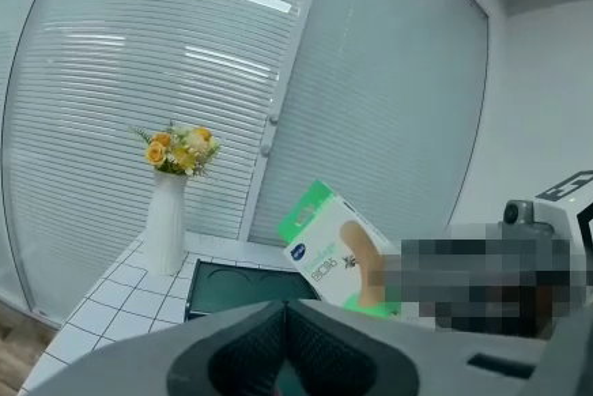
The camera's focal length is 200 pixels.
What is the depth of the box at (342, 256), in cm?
16.2
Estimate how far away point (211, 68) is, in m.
0.566
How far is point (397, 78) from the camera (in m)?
0.691
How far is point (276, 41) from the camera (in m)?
0.578
